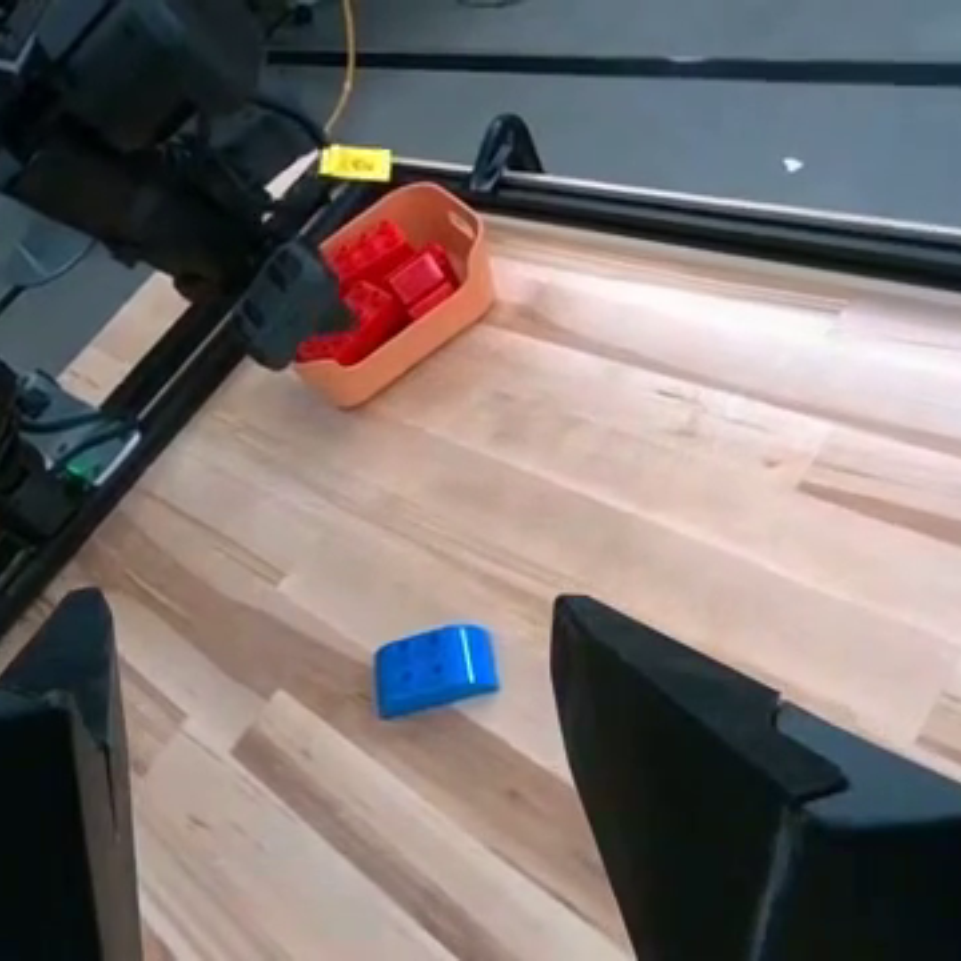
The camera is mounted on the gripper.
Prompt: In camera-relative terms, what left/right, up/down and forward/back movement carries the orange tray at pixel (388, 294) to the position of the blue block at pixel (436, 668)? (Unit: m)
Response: Right 0.018 metres / down 0.212 metres / back 0.133 metres

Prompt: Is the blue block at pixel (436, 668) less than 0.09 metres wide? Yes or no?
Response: Yes

